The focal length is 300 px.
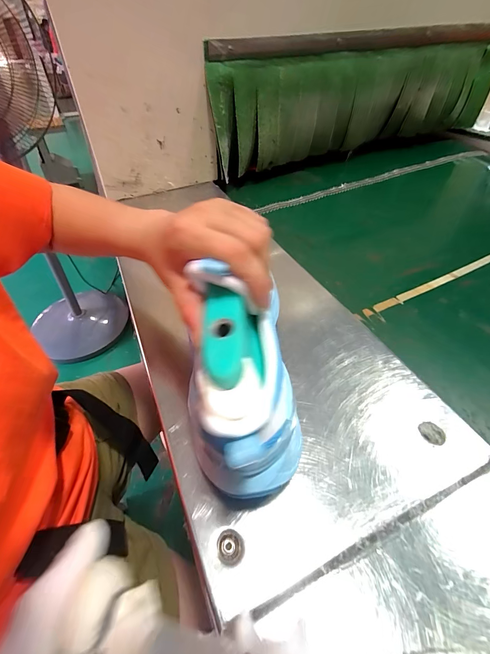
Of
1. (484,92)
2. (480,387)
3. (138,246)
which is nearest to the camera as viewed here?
(138,246)

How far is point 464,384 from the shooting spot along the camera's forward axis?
1.138ft

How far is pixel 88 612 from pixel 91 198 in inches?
12.45

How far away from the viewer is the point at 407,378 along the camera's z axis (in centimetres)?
30.9

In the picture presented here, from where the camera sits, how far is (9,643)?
0.126 metres

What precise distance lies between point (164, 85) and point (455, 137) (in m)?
0.849

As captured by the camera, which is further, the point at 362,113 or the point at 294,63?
the point at 362,113

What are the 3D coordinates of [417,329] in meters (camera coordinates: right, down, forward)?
(0.208, -0.003, 0.396)

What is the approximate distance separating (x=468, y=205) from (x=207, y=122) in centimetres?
64.2

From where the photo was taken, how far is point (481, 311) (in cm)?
41.7

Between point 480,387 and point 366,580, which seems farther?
point 480,387

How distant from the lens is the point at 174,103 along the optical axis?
48.2cm

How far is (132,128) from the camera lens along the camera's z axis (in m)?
0.488

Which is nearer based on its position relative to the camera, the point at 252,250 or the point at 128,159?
the point at 252,250

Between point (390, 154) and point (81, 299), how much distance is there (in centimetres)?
135.0

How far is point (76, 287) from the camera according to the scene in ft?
4.443

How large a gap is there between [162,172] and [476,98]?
880 millimetres

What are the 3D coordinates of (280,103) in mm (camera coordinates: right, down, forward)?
(69, -445, 551)

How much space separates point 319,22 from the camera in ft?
1.541

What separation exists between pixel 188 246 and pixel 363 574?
0.760ft

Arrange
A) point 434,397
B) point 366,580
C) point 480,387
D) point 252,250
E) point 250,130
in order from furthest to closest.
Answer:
point 250,130, point 480,387, point 434,397, point 366,580, point 252,250

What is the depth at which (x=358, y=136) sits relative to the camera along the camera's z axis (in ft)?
2.382

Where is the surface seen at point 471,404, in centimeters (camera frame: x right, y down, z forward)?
(22.0, 7.0, 33.2)
